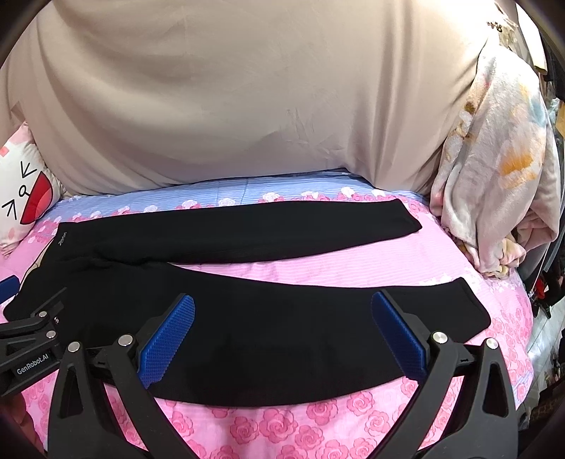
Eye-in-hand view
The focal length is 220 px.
1. Need the farther of pixel 147,267 and pixel 253,138 from the camera.
[A] pixel 147,267
[B] pixel 253,138
B
2. In the actual world, pixel 141,243 is how far from pixel 119,204?
[A] 0.174 meters
[B] 0.109 meters
[C] 0.280 meters
C
3. Order pixel 332,409 and pixel 141,243 by distance to the camera: which is closest?
[A] pixel 141,243
[B] pixel 332,409
B
4. How far is pixel 392,275 from me, looking through this camera?
[A] 0.069 meters
[B] 0.192 meters
[C] 0.115 meters
[D] 0.321 meters
D
5. Distance, pixel 334,184 to pixel 147,267?
[A] 0.462 meters
[B] 0.186 meters
[C] 0.293 meters
A
